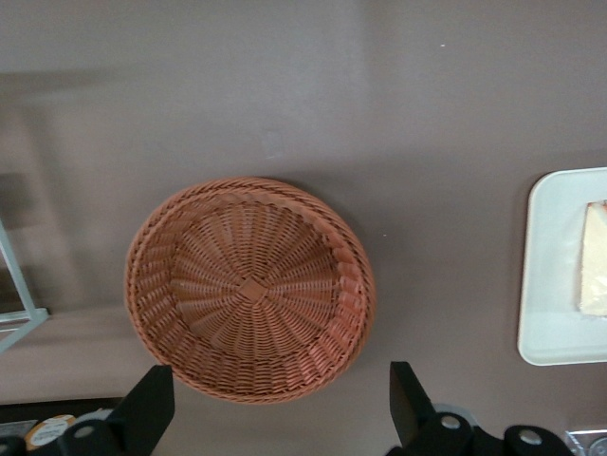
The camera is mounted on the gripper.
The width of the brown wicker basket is 28 cm.
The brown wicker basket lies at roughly 47 cm from the camera.
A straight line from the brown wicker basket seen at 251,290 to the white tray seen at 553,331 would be 41 cm long.
